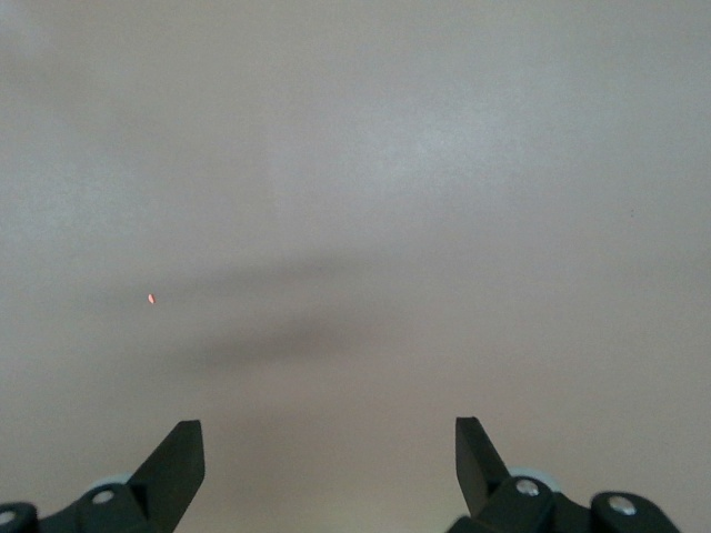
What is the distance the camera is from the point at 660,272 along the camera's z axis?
57.8 centimetres

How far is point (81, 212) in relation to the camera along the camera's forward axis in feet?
1.904

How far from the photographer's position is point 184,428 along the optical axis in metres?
0.143

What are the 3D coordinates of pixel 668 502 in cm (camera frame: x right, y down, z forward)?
(46.3, 35.0, 63.8)

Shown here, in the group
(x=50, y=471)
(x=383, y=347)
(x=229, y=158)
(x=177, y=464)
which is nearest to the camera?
(x=177, y=464)

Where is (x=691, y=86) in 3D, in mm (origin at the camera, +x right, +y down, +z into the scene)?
(419, -229, 536)

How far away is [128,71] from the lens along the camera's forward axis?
21.57 inches

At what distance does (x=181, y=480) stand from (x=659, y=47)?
67.6 cm

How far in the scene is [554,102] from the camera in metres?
0.544

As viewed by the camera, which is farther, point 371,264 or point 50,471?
point 50,471

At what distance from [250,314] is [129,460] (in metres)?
0.301

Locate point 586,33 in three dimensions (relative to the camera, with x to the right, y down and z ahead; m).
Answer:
(0.283, -0.292, 0.529)

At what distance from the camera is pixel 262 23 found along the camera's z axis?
53.5 centimetres

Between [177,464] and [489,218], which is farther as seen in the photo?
[489,218]

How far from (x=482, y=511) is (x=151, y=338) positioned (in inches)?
24.16

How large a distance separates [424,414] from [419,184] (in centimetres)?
32.7

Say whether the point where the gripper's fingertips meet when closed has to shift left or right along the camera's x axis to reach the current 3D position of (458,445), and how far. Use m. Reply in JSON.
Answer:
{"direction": "right", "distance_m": 0.050}

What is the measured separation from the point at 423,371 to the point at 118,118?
0.535 metres

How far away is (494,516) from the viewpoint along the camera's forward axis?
88mm

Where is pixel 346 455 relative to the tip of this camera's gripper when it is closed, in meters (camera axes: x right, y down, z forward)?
(-0.007, 0.219, 0.471)

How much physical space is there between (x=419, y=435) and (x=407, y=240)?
28.8 centimetres

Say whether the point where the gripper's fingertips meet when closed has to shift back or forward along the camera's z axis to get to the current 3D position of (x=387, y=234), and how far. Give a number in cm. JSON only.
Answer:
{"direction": "forward", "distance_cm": 41.5}

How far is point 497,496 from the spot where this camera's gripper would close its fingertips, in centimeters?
7.3

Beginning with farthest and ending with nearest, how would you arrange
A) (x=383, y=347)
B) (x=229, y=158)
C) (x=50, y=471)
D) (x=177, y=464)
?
(x=50, y=471) → (x=383, y=347) → (x=229, y=158) → (x=177, y=464)

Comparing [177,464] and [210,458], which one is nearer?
[177,464]

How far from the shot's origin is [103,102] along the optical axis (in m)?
0.555

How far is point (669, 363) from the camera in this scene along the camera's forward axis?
0.600m
